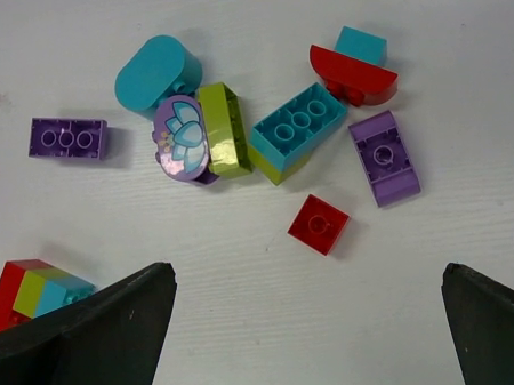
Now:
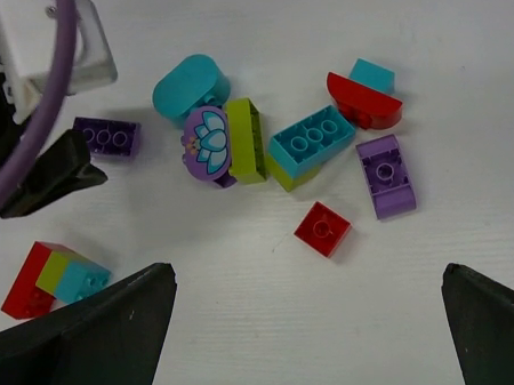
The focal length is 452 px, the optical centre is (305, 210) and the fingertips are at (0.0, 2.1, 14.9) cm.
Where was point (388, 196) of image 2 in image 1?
[388, 182]
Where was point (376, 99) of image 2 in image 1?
[367, 73]
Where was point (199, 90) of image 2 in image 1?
[166, 78]
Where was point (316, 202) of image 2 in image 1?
[310, 195]
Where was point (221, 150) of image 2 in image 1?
[197, 145]
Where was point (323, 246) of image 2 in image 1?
[321, 242]
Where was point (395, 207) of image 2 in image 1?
[397, 193]
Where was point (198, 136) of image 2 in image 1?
[170, 131]
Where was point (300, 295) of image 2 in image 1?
[300, 296]
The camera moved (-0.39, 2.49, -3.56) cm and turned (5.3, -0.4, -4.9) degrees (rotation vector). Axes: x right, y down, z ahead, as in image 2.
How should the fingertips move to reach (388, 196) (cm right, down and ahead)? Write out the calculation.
Same point in image 1: (388, 182)
Lens distortion: small
Without the rotation = (388, 182) rotated by (-5.3, 0.4, 4.9) degrees = (392, 231)
Parallax in y = 231 − 196 = 35 px
Pixels from centre = 231 − 210 = 21 px
Depth = (focal length × move down − pixels from centre × move ahead) / parallax = (452 × 2.49 − 21 × (-3.56)) / 35 = (1125.48 − (-74.76)) / 35 = 1200.24 / 35 = 34.3 cm
Right of the camera = (x − centre x) × depth / focal length = (388 − 305) × 34.3 / 452 = 6.3 cm
Down from the camera = (y − centre y) × depth / focal length = (196 − 210) × 34.3 / 452 = -1.1 cm
From the fingertips = (right, down, depth) − fingertips = (6.3, -1.1, 34.3) − (0.0, 2.1, 14.9) = (6.3, -3.2, 19.4) cm
Is that point where the fingertips would close? no
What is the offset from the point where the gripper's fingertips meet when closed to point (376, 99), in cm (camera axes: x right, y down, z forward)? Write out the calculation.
Same point in image 1: (367, 73)
Lens distortion: small
Without the rotation = (367, 73) rotated by (-5.3, 0.4, 4.9) degrees = (378, 123)
Parallax in y = 123 − 99 = 24 px
Pixels from centre = 123 − 210 = -87 px
Depth = (focal length × move down − pixels from centre × move ahead) / parallax = (452 × 2.49 − (-87) × (-3.56)) / 24 = (1125.48 − 309.72) / 24 = 815.76 / 24 = 34.0 cm
Right of the camera = (x − centre x) × depth / focal length = (376 − 305) × 34.0 / 452 = 5.3 cm
Down from the camera = (y − centre y) × depth / focal length = (99 − 210) × 34.0 / 452 = -8.3 cm
From the fingertips = (right, down, depth) − fingertips = (5.3, -8.3, 34.0) − (0.0, 2.1, 14.9) = (5.3, -10.4, 19.1) cm
Is that point where the fingertips would close? no
